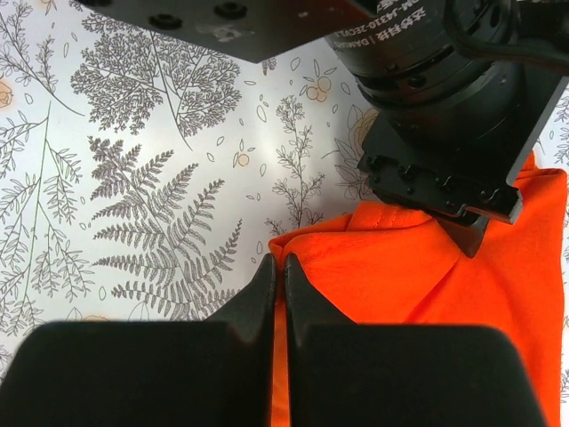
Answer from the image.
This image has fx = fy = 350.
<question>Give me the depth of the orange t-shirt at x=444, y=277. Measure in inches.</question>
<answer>I'd say 8.0 in.</answer>
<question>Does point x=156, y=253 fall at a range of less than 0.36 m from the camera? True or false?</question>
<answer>True</answer>
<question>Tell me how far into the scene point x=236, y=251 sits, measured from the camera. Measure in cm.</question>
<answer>Depth: 23.3 cm.</answer>
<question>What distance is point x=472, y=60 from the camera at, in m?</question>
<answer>That's 0.113 m.</answer>
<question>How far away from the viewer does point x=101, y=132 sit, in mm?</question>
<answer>Looks like 223 mm.</answer>
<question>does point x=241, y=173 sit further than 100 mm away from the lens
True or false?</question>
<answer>True</answer>
